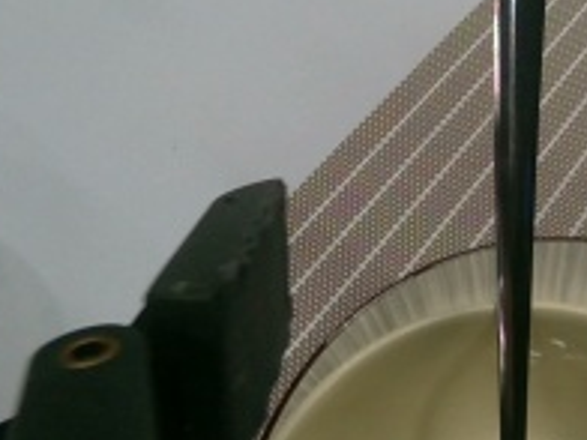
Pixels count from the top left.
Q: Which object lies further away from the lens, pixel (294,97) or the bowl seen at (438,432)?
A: Comparing pixel (294,97) with the bowl seen at (438,432), the object at greater depth is pixel (294,97).
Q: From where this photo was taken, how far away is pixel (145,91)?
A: In this image, the depth of pixel (145,91) is roughly 269 millimeters.
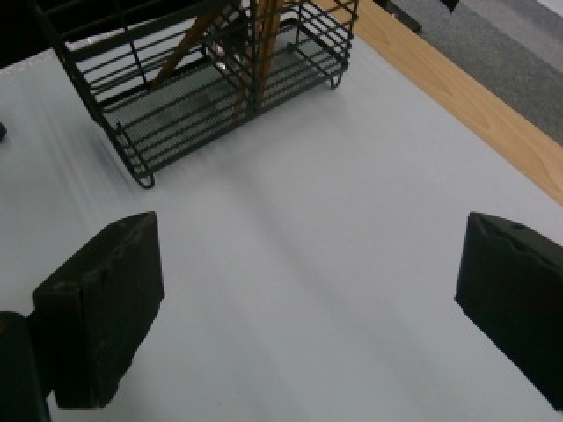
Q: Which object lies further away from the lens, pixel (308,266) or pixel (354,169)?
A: Comparing pixel (308,266) with pixel (354,169), the object at greater depth is pixel (354,169).
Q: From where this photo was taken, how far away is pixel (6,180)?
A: In this image, the depth of pixel (6,180) is roughly 288 millimeters.
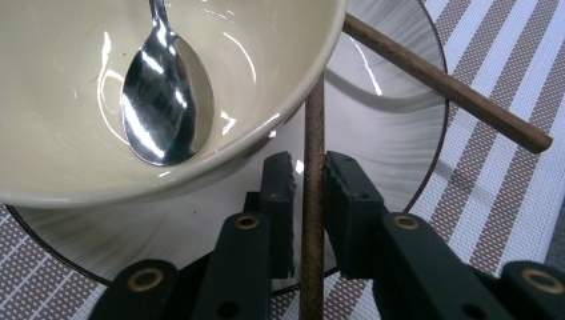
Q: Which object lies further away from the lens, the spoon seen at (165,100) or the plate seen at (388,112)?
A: Comparing the spoon seen at (165,100) with the plate seen at (388,112), the object at greater depth is the plate.
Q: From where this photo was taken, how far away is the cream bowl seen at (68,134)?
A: In this image, the depth of the cream bowl seen at (68,134) is roughly 107 millimeters.
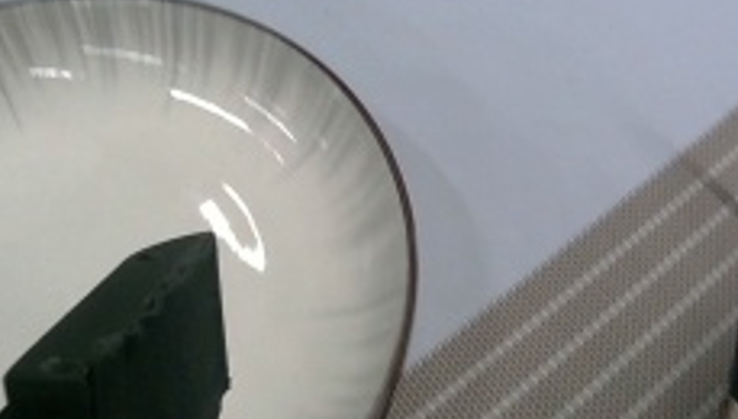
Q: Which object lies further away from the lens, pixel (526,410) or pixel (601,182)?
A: Comparing pixel (526,410) with pixel (601,182), the object at greater depth is pixel (601,182).
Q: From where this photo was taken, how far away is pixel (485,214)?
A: In this image, the depth of pixel (485,214) is roughly 228 millimeters.
